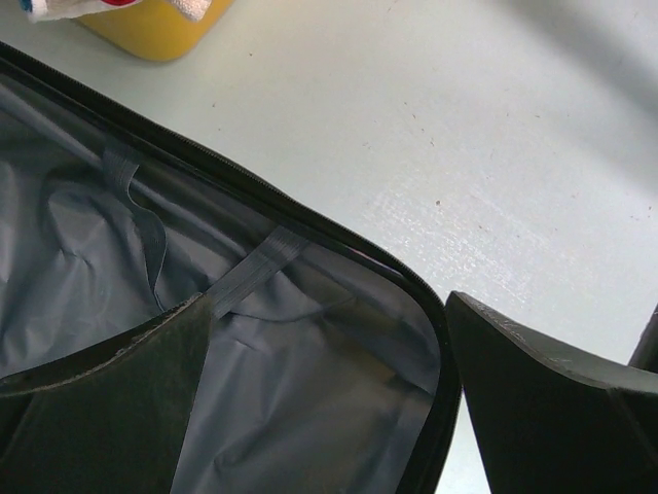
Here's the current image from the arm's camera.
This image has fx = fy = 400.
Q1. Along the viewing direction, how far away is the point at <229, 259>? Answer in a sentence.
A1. The distance from the camera to the point at <229, 259> is 294 millimetres.

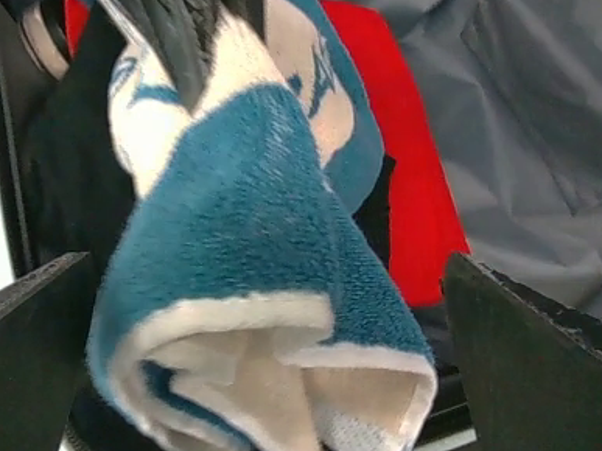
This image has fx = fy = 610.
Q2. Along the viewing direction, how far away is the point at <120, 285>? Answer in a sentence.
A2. The distance from the camera to the point at <120, 285> is 129 millimetres.

